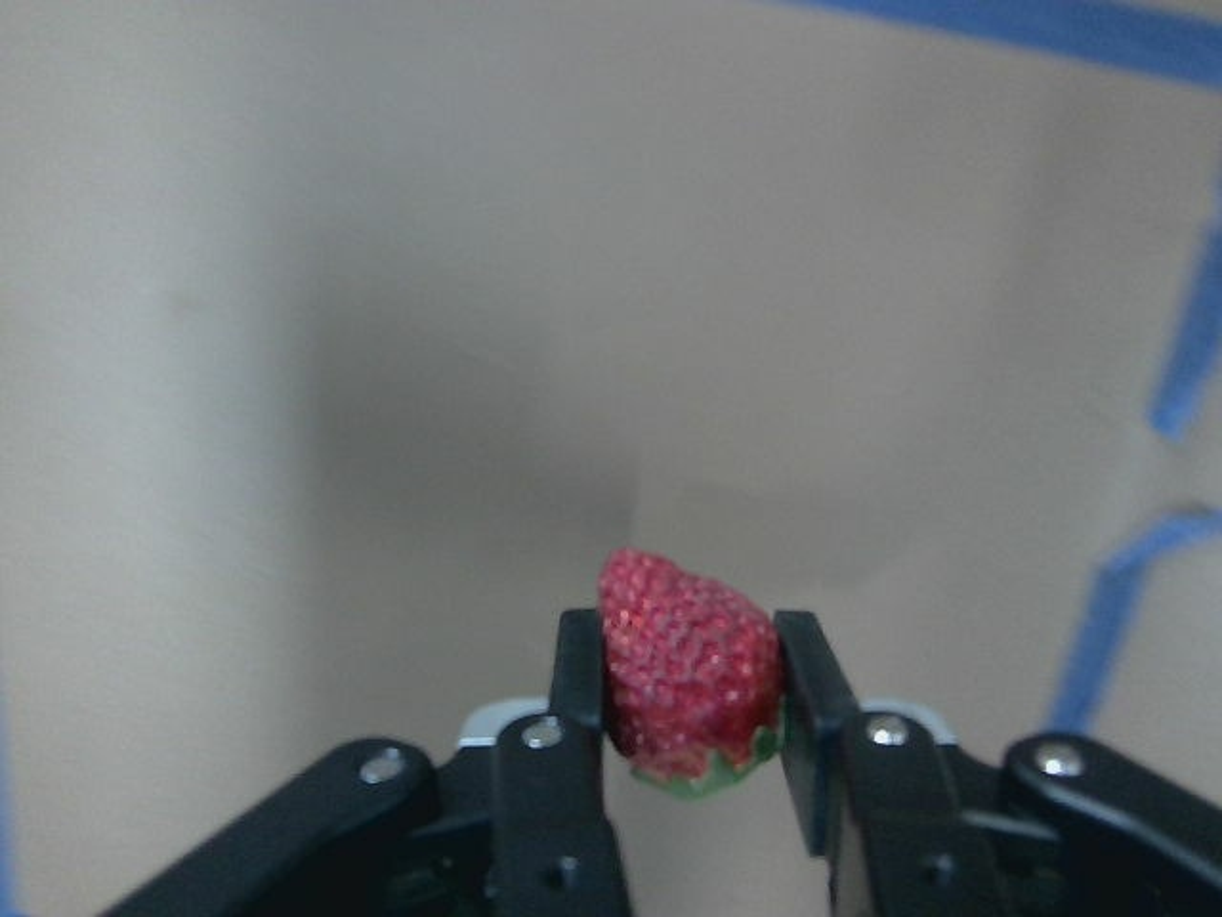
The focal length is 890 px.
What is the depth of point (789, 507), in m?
0.18
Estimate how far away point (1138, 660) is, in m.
0.18
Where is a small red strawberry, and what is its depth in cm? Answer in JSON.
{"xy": [688, 660], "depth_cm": 13.6}
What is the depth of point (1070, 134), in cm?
15.4
